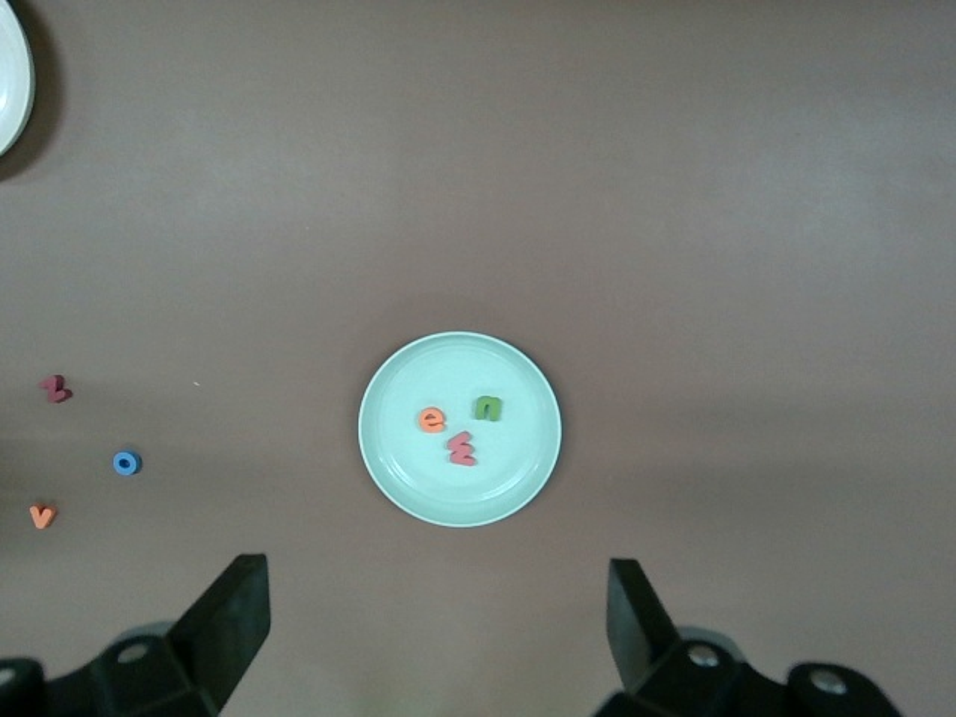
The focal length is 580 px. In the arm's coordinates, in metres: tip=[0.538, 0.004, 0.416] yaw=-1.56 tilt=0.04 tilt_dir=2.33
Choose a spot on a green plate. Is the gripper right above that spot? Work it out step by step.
Green plate: pixel (392, 478)
Where the gripper would land: (479, 361)
Gap right in the picture: about -0.089 m
Gap up in the picture: about -0.119 m
Picture right, in the arm's axes = (cos(yaw), sin(yaw)) = (cos(-1.56), sin(-1.56)) = (0.011, -1.000)
Picture up, in the arm's axes = (-sin(yaw), cos(yaw)) = (1.000, 0.011)
Move = gap right * picture right + gap up * picture up = -0.089 * (0.011, -1.000) + (-0.119) * (1.000, 0.011) = (-0.120, 0.088) m
Target = tip + move = (0.538, 0.004) + (-0.120, 0.088) = (0.418, 0.092) m
Distance to move = sqrt((-0.120)^2 + 0.088^2) = 0.149 m
Lined up (within 0.02 m)? 0.149 >= 0.02, so no
